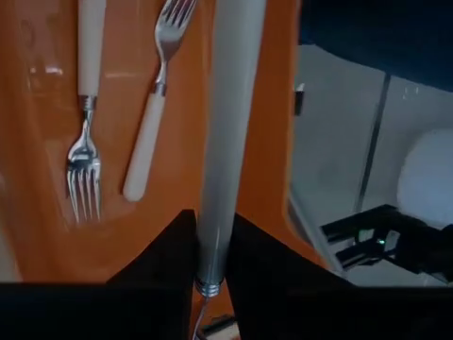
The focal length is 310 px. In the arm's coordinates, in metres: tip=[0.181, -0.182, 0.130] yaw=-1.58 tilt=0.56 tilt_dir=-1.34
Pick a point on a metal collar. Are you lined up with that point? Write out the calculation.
Metal collar: pixel (209, 291)
Spot straight below the gripper: (98, 162)
Offset right in the image ~ -0.015 m, after correcting for the viewing angle (in raw pixels, the point is right of the landing spot)
Offset up in the image ~ -0.010 m
Image right, in the arm's axes = (cos(yaw), sin(yaw)) = (cos(-1.58), sin(-1.58)) = (-0.009, -1.000)
Image up, in the arm's axes = (-sin(yaw), cos(yaw)) = (1.000, -0.009)
Move = offset right * image right + offset up * image up = -0.015 * (-0.009, -1.000) + (-0.010) * (1.000, -0.009) = (-0.010, 0.015) m
New position = tip + move = (0.181, -0.182) + (-0.010, 0.015) = (0.171, -0.167) m
Distance to move = sqrt((-0.010)**2 + 0.015**2) = 0.018 m
Lined up (within 0.02 m)? 0.018 < 0.02, so yes
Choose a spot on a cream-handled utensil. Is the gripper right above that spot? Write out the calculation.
Cream-handled utensil: pixel (228, 123)
Spot straight below the gripper: (98, 162)
Offset right in the image ~ -0.016 m, after correcting for the viewing angle (in raw pixels, the point is right of the landing spot)
Offset up in the image ~ 0.039 m
Image right, in the arm's axes = (cos(yaw), sin(yaw)) = (cos(-1.58), sin(-1.58)) = (-0.009, -1.000)
Image up, in the arm's axes = (-sin(yaw), cos(yaw)) = (1.000, -0.009)
Move = offset right * image right + offset up * image up = -0.016 * (-0.009, -1.000) + 0.039 * (1.000, -0.009) = (0.039, 0.016) m
New position = tip + move = (0.181, -0.182) + (0.039, 0.016) = (0.220, -0.166) m
Distance to move = sqrt(0.039**2 + 0.016**2) = 0.042 m
Lined up (within 0.02 m)? 0.042 >= 0.02, so no
